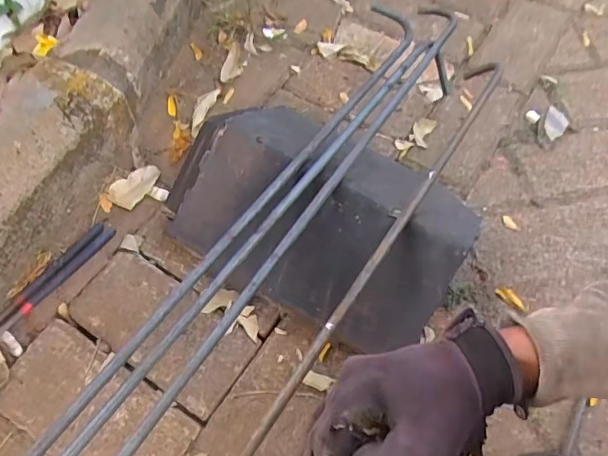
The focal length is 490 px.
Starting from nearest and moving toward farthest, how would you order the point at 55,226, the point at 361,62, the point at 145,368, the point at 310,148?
1. the point at 145,368
2. the point at 310,148
3. the point at 55,226
4. the point at 361,62

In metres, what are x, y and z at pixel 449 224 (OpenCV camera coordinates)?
(0.150, -0.003, 0.510)

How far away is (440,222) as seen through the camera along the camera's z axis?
50.9 cm

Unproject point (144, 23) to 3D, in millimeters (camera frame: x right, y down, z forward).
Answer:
(-199, -256, 617)

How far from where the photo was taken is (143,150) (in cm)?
64.6

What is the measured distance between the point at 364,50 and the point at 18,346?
0.587 metres

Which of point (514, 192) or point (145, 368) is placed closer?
point (145, 368)

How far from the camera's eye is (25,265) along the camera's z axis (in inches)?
21.70

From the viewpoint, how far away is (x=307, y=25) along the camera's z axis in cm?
72.7

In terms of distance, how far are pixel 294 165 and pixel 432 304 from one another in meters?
0.195

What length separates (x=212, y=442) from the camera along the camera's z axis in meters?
0.491

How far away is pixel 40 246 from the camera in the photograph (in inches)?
21.97

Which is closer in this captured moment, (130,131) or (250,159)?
(250,159)

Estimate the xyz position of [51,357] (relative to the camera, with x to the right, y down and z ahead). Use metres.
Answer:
(-0.264, 0.135, 0.516)

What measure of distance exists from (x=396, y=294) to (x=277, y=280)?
0.125 meters

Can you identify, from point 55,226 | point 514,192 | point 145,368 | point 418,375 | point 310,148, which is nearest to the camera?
point 418,375

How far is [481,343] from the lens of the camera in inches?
12.61

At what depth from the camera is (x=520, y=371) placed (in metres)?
0.308

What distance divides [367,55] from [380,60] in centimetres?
2.1

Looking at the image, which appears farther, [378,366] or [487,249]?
[487,249]

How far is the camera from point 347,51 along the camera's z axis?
2.373 feet

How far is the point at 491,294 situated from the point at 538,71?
15.54 inches

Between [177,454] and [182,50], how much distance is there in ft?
1.732
